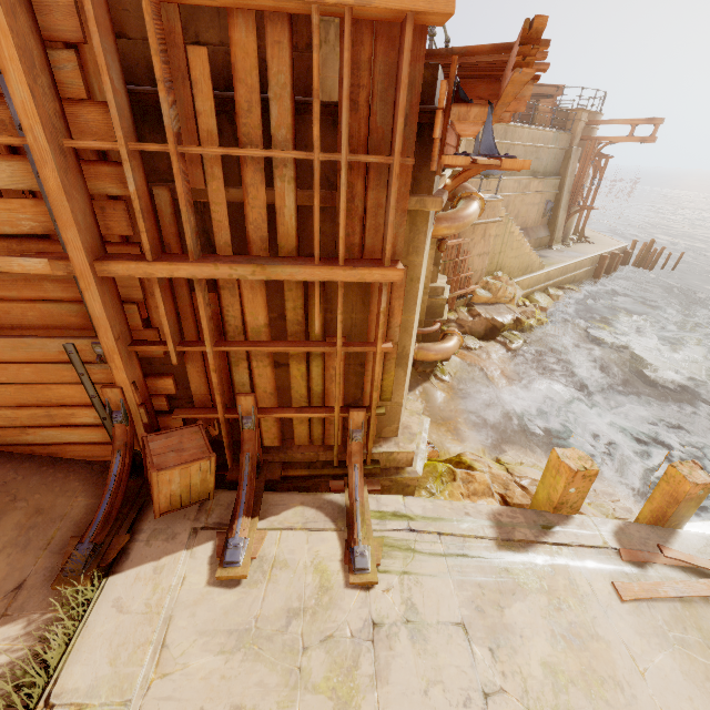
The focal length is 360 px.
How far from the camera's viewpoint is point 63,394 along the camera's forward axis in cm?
358

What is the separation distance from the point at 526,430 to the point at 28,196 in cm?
1059

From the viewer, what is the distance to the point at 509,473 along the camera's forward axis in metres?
6.26

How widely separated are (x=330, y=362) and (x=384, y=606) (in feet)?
8.08

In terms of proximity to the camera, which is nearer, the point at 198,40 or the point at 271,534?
the point at 198,40

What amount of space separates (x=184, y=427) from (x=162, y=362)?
78 centimetres

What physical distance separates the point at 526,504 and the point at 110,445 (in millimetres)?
5811

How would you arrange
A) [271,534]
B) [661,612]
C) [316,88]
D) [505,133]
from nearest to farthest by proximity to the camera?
[316,88] < [271,534] < [661,612] < [505,133]

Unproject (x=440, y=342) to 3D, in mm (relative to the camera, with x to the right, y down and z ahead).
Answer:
(2458, -365, 10148)

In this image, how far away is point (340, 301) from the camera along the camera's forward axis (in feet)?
11.1

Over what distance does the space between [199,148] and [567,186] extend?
76.4ft

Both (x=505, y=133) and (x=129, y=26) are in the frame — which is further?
(x=505, y=133)

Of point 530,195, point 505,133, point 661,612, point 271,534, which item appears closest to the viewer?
point 271,534

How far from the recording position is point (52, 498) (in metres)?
3.57

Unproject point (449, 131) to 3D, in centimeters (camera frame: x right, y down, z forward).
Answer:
(105, -247, 393)

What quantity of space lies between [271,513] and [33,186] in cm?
371

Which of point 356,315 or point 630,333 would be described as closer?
point 356,315

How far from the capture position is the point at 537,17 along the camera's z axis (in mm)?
2025

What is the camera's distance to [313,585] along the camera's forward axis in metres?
3.42

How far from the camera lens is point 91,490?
3.72 metres

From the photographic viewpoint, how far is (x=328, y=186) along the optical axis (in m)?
3.20

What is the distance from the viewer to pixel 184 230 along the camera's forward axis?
2.97m

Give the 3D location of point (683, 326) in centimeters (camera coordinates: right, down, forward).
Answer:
(1685, -145, 1819)
